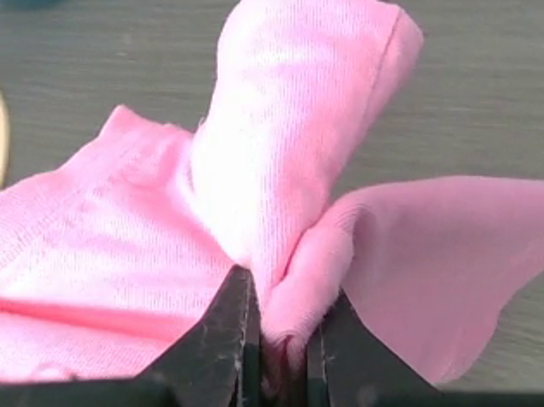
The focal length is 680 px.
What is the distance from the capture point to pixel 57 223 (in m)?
0.176

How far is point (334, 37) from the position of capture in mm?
151

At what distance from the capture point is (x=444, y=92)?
49.8 centimetres

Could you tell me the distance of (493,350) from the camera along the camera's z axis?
1.404 ft

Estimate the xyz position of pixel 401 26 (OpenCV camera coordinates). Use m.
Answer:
(0.029, -0.039, 0.148)

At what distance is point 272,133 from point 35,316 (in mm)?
76

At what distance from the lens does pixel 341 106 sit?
14.7cm

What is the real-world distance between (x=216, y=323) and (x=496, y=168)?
0.394 metres

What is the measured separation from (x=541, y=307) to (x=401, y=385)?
376mm

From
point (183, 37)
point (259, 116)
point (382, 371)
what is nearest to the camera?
point (382, 371)

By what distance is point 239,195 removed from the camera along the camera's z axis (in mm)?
147

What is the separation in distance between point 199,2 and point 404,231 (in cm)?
55.0

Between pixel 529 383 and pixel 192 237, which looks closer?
pixel 192 237

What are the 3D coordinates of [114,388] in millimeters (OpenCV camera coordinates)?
(-9, 11, 41)

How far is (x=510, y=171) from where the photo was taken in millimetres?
456

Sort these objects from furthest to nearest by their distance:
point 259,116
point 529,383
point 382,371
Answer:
point 529,383 → point 259,116 → point 382,371

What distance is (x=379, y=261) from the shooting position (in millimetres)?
153

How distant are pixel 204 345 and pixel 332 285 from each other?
0.109 feet

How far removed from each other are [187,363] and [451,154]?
1.376 feet

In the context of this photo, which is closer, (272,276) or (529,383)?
(272,276)

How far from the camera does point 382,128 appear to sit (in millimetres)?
516

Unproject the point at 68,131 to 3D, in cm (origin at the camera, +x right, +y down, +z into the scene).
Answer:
(-20.7, -7.3, 69.9)
